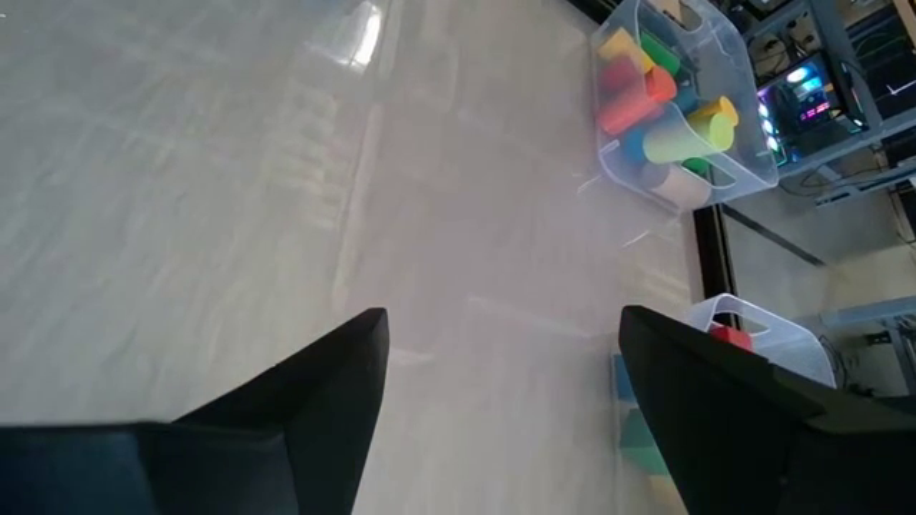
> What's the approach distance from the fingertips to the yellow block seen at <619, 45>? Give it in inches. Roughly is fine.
Estimated 14 inches.
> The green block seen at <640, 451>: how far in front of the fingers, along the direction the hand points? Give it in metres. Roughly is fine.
0.14 metres from the fingertips.
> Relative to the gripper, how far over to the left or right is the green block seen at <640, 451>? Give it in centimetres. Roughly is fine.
It comes to 11 centimetres to the right.
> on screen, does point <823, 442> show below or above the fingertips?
In the image, point <823, 442> is below the fingertips.
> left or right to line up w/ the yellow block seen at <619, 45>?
The yellow block seen at <619, 45>? right.
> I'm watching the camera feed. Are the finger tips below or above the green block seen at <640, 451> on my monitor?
In the picture, the finger tips are above the green block seen at <640, 451>.
